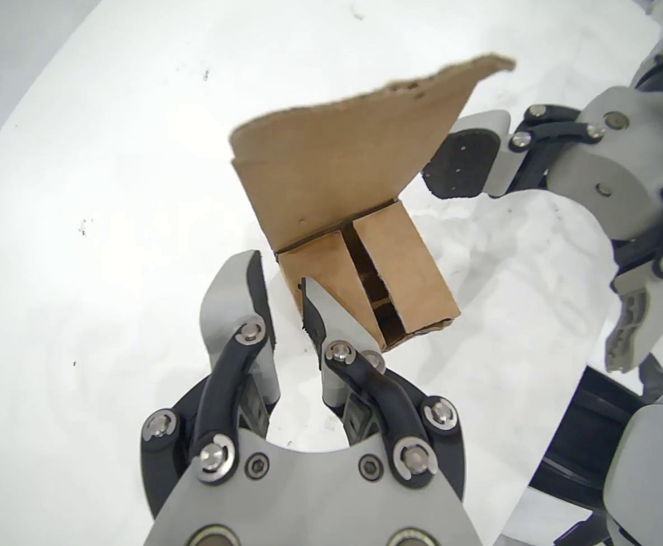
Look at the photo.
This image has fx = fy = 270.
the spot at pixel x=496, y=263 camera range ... 25.2 centimeters
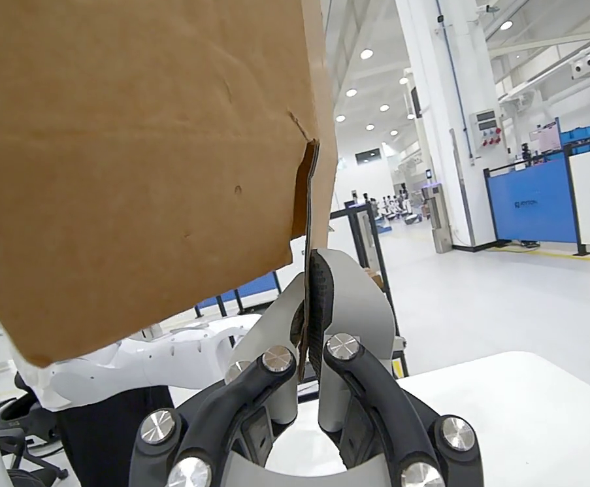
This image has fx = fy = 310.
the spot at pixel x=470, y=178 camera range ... 398.5 centimeters
